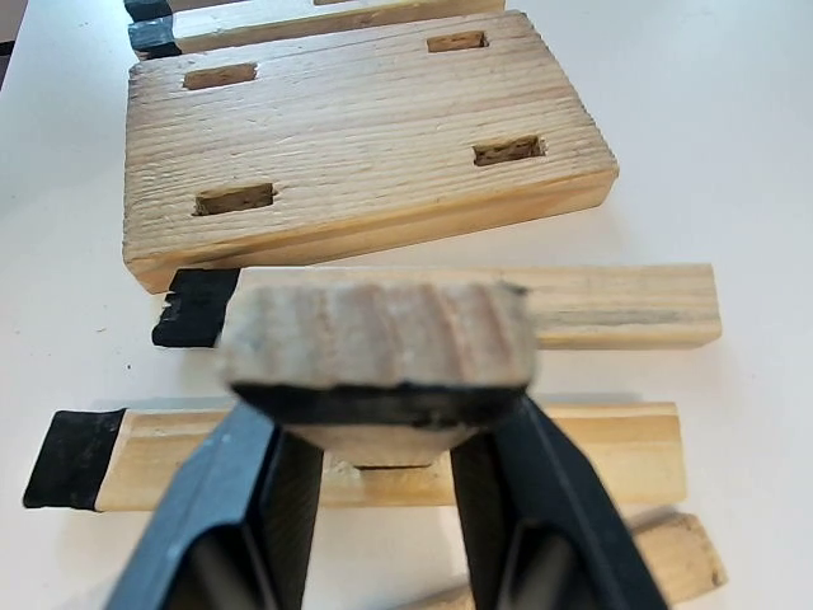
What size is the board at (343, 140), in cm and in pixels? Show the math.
Actual span ≈ 21.3 cm
Edges: (125, 182), (577, 96)
Apparent span = √((577 − 125)² + (182 − 96)²) = 460 px
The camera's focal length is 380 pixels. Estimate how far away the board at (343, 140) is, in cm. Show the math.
Distance from the camera = focal length × actual span ÷ apparent span = 380 × 21.3 ÷ 460 = 17.6 cm
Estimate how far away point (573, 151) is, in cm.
17.6
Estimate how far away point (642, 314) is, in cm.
15.3
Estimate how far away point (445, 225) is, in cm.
17.5
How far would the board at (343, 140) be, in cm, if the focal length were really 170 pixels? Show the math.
Distance from the camera = focal length × actual span ÷ apparent span = 170 × 21.3 ÷ 460 = 7.9 cm
